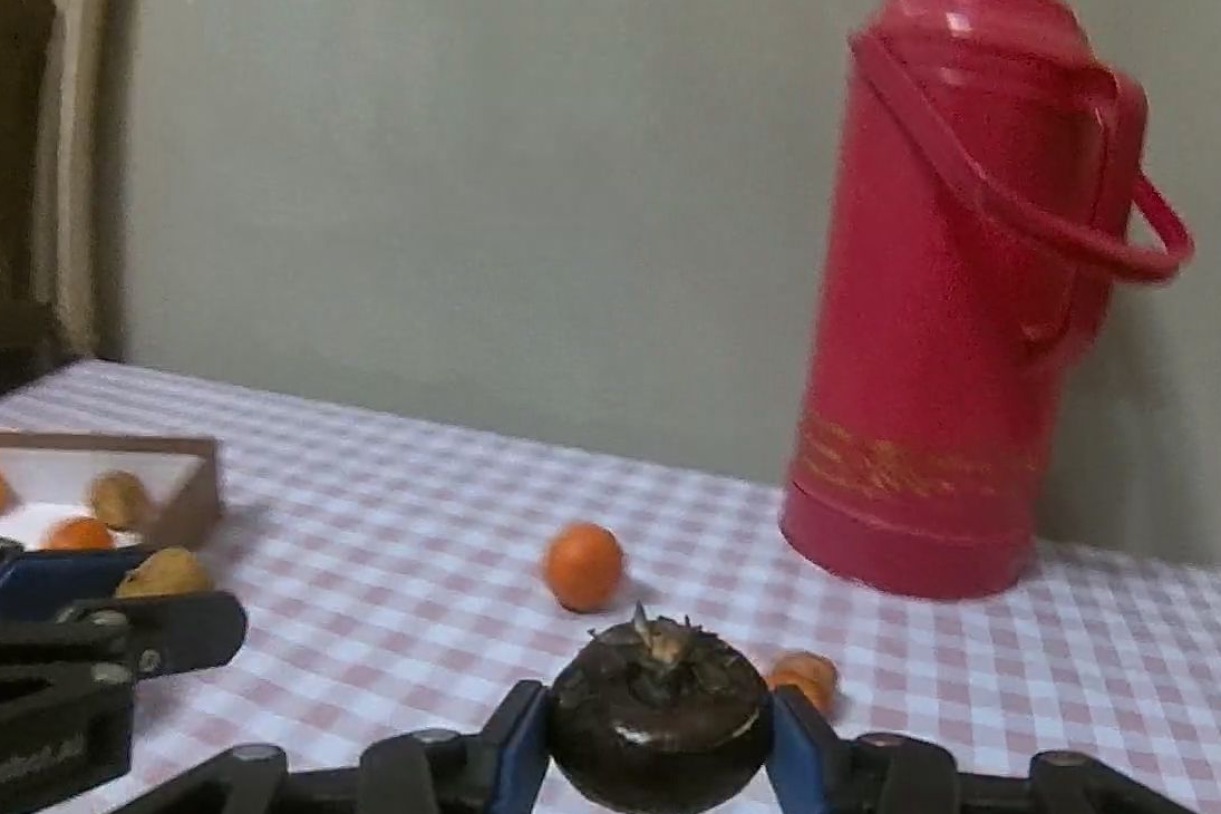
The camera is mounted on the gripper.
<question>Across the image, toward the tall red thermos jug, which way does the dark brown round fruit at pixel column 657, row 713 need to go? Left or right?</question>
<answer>right</answer>
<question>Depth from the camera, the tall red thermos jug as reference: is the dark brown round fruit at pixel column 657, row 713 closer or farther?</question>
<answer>closer</answer>
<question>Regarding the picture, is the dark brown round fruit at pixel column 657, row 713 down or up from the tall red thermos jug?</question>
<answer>down</answer>
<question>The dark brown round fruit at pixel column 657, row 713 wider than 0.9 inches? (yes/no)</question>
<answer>yes</answer>
